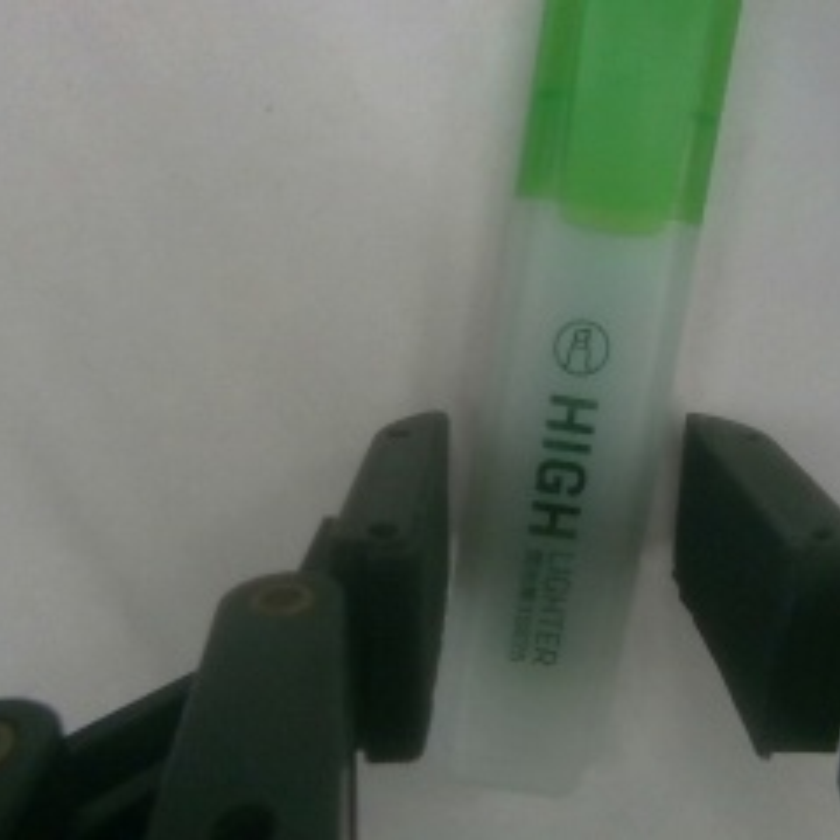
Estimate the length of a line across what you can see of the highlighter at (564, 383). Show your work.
Real size ≈ 2.1 cm
Edges: (492, 370), (664, 402)
Size in the image = √((664 - 492)² + (402 - 370)²) = 175 px
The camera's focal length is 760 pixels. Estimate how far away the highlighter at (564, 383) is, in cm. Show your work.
Distance = focal length · real size / size in the image = 760 · 2.1 / 175 = 9.1 cm
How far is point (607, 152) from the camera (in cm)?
8.5
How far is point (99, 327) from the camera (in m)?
0.119
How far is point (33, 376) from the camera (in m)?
0.121
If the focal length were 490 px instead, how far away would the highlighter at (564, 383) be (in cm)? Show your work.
Distance = focal length · real size / size in the image = 490 · 2.1 / 175 = 5.9 cm
